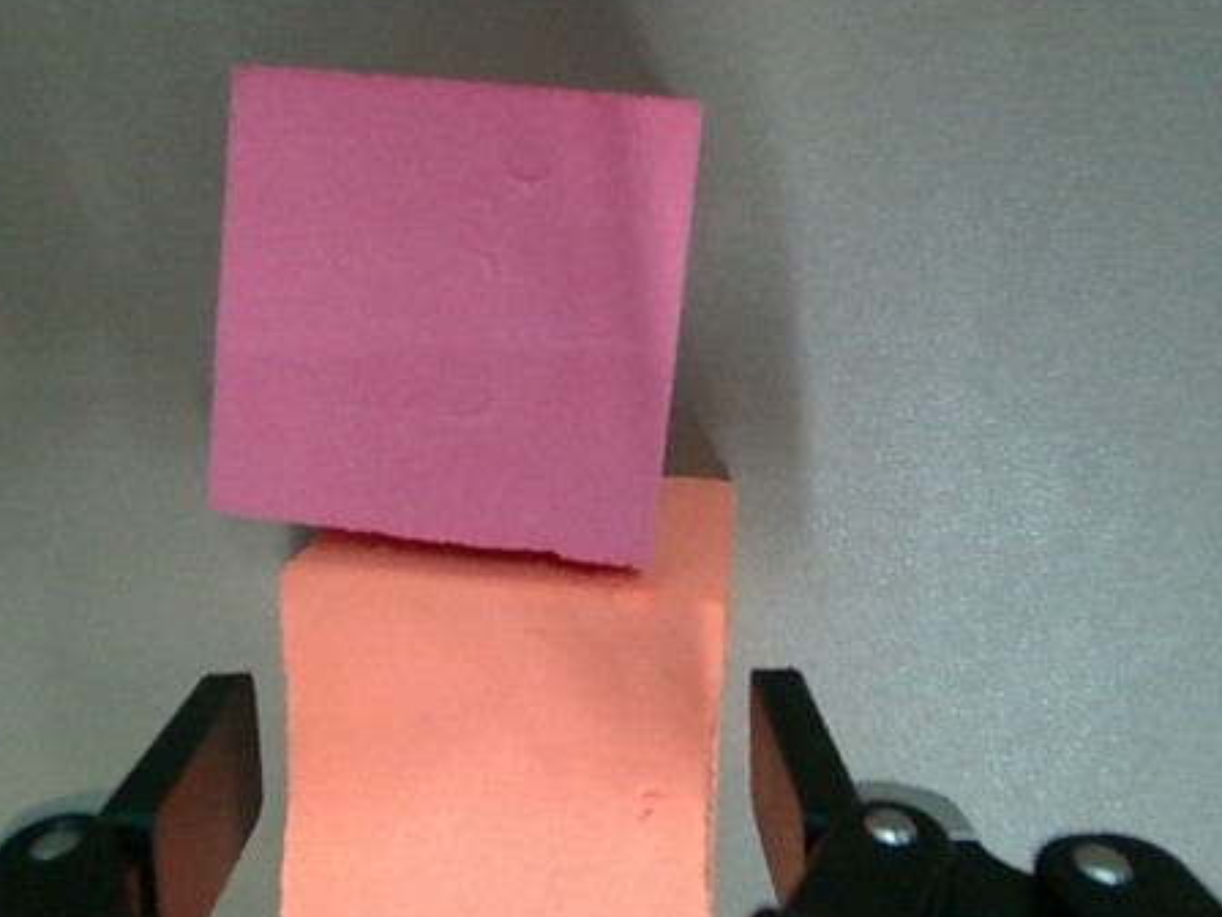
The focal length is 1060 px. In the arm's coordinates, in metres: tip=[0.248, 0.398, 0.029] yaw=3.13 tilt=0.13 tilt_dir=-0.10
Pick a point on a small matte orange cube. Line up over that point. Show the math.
Small matte orange cube: pixel (508, 751)
Going straight down, the gripper lands at: (504, 702)
Gap right in the picture ≈ 0.005 m
Gap up in the picture ≈ 0.005 m, after correcting for the viewing angle (in raw pixels, the point is below the landing spot)
Picture right, in the arm's axes = (cos(yaw), sin(yaw)) = (cos(3.13), sin(3.13)) = (-1.000, 0.012)
Picture up, in the arm's axes = (-sin(yaw), cos(yaw)) = (-0.012, -1.000)
Move = gap right · picture right + gap up · picture up = 0.005 · (-1.000, 0.012) + 0.005 · (-0.012, -1.000) = (-0.005, -0.005) m
New position = tip + move = (0.248, 0.398) + (-0.005, -0.005) = (0.243, 0.393) m
Length of the move = √((-0.005)² + (-0.005)²) = 0.007 m
Lined up before the move (within 0.02 m)? 0.007 < 0.02, so yes
